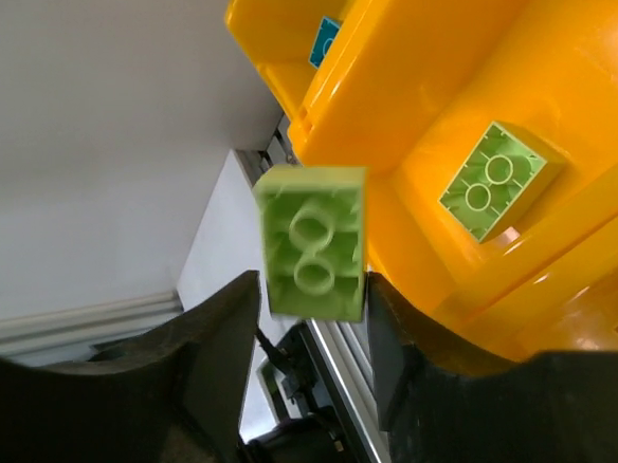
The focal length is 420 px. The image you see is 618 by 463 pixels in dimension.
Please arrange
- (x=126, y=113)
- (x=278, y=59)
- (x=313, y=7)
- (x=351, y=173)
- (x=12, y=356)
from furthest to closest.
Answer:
1. (x=12, y=356)
2. (x=126, y=113)
3. (x=278, y=59)
4. (x=313, y=7)
5. (x=351, y=173)

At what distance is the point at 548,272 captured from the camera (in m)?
0.112

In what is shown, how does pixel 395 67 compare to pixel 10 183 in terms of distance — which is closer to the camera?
pixel 395 67

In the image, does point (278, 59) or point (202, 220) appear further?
point (202, 220)

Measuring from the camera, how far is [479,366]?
1.52 inches

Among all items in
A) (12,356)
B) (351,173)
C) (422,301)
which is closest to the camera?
(351,173)

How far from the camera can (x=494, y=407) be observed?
4.3cm

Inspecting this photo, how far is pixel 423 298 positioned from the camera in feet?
0.687

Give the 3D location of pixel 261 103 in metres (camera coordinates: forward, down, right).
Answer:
(0.396, -0.122, -0.045)

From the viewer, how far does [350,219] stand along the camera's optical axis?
0.122 m

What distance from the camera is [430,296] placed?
21.1cm

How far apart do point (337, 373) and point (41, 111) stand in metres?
0.304

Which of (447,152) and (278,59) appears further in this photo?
(278,59)

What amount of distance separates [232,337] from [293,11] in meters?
0.239

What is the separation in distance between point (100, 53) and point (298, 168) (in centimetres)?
25.5

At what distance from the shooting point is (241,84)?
1.220ft

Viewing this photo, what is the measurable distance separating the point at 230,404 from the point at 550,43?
7.57 inches

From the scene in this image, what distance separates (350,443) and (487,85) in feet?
0.842

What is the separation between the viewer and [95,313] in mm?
556

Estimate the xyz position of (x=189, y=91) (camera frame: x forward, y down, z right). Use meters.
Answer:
(0.359, -0.120, -0.102)

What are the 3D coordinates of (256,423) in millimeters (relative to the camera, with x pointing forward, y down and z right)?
(439, 202, -55)

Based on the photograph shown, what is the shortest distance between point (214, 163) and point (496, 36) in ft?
1.023

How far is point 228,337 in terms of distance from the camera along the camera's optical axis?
107mm
